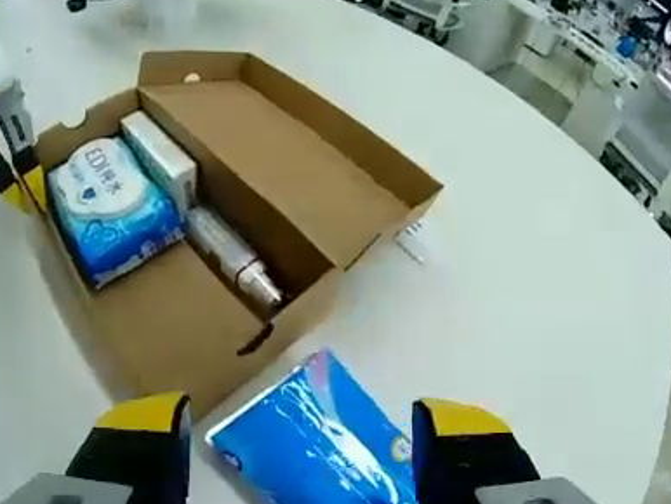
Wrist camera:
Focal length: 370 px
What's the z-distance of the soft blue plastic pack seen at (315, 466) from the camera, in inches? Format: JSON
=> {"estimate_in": 7}
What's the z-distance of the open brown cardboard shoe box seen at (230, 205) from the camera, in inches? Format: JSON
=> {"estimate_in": 12}
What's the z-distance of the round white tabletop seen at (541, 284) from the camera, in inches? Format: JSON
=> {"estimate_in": 16}
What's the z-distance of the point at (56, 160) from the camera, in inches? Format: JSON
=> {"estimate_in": 11}
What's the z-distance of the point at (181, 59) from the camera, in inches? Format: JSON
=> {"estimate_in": 13}
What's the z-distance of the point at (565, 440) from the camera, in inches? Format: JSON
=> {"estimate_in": 12}
